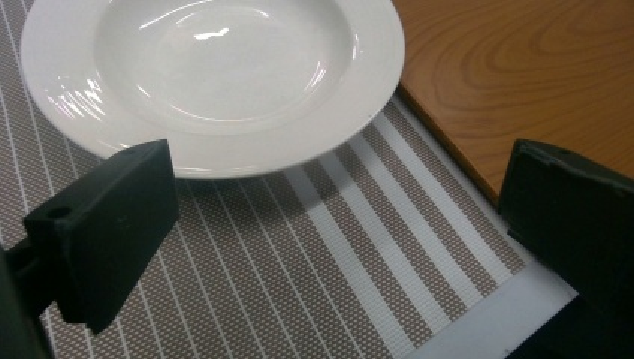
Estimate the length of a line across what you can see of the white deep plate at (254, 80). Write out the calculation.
True span ≈ 18.5 cm
Edge pixels: (29, 89), (394, 89)
Span in pixels = 394 - 29 = 365 px
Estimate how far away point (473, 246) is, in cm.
17.7
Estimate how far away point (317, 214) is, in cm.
17.7
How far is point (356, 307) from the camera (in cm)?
15.7
